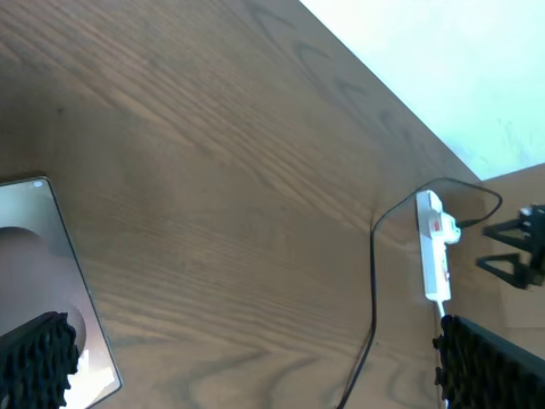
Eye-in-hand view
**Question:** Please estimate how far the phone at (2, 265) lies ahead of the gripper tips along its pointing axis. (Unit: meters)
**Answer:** The phone at (2, 265) is 0.126 m ahead.

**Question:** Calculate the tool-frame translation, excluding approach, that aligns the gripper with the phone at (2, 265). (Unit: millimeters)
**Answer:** Shift 170 mm to the left and 68 mm down.

